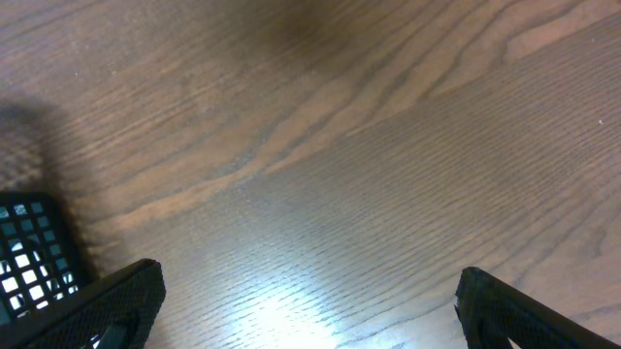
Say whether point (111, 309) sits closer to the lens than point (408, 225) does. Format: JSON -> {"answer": true}
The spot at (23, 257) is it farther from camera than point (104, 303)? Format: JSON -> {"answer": true}
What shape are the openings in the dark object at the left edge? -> They are roughly square, set out in a grid.
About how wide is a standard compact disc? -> About 12 centimetres
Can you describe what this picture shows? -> A brown wood-grain surface with a bright patch of glare near the bottom, part of a dark grid-like object at the left edge, and black gripper fingers in the lower corners.
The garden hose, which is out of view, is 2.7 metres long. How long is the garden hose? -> 2.7 metres
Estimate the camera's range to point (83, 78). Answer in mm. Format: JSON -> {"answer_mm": 269}
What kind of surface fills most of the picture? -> A brown wooden surface
